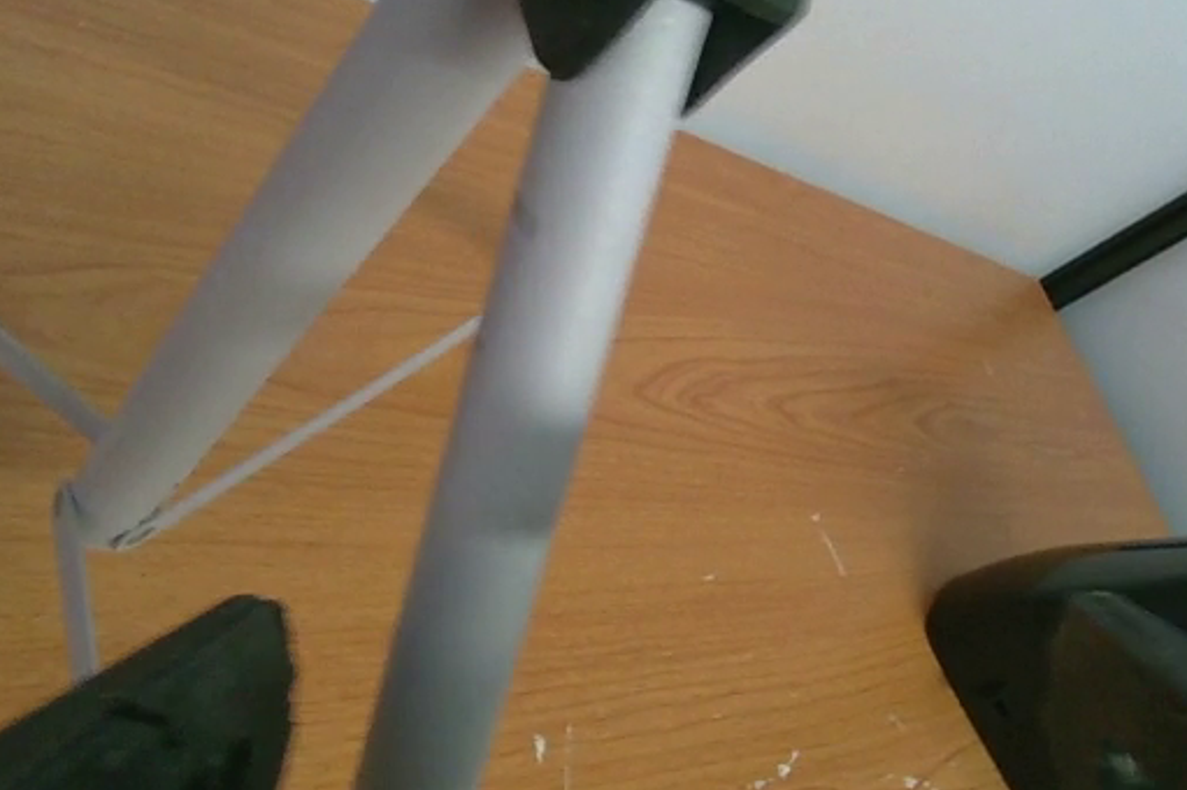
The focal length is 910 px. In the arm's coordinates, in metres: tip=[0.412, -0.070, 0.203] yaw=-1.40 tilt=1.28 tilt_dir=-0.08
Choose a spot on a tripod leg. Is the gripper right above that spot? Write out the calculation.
Tripod leg: pixel (593, 175)
Where the gripper would land: below the image
Offset right in the image ≈ -0.032 m
Offset up in the image ≈ 0.029 m
Image right, in the arm's axes = (cos(yaw), sin(yaw)) = (cos(-1.40), sin(-1.40)) = (0.170, -0.985)
Image up, in the arm's axes = (-sin(yaw), cos(yaw)) = (0.985, 0.170)
Move = offset right · image right + offset up · image up = -0.032 · (0.170, -0.985) + 0.029 · (0.985, 0.170) = (0.023, 0.036) m
Target = tip + move = (0.412, -0.070) + (0.023, 0.036) = (0.435, -0.034) m
Distance to move = √(0.023² + 0.036²) = 0.043 m
Lined up (within 0.02 m)? 0.043 ≥ 0.02, so no
